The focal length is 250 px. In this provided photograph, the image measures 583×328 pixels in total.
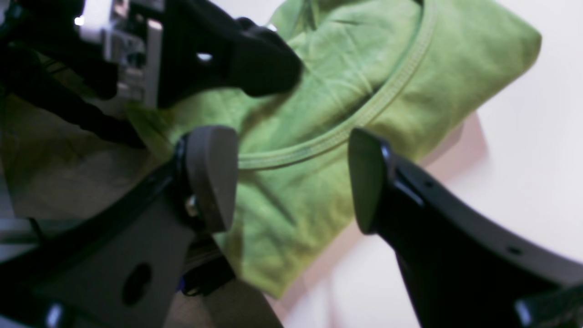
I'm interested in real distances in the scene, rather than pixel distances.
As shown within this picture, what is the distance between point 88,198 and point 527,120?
1.473 m

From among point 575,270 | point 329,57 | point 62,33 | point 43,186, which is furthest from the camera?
point 43,186

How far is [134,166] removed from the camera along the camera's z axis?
3.741 feet

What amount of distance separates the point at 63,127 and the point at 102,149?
0.852ft

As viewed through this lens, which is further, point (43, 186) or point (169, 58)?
point (43, 186)

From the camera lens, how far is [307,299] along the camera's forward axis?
19.0 centimetres

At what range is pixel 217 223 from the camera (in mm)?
86

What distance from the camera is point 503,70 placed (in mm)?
135

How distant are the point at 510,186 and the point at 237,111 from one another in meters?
0.212

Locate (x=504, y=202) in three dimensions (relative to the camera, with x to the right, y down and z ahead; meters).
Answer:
(0.157, 0.029, 0.183)

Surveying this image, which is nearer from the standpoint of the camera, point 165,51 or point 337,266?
point 165,51

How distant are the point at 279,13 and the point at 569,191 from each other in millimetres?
264

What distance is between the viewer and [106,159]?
116.1 cm

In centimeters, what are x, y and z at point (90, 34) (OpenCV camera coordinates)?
(-9.7, -6.2, 11.8)

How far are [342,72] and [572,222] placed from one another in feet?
0.648

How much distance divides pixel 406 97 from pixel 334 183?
2.52 inches

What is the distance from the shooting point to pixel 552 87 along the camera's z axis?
194 millimetres

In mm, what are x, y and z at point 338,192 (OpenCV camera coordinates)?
(28, 17, 150)

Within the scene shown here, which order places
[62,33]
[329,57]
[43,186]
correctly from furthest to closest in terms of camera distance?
1. [43,186]
2. [329,57]
3. [62,33]

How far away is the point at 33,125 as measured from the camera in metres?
1.245

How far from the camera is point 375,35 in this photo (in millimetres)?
154

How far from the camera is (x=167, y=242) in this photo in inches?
2.94

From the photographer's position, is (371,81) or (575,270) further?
(371,81)
